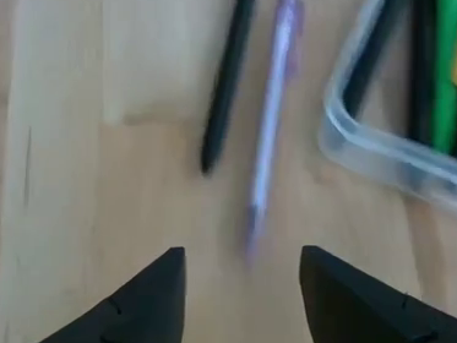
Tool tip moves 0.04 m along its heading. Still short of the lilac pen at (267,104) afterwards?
yes

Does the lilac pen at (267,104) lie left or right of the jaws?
right

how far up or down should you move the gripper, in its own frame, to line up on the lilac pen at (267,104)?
up: 0.035 m

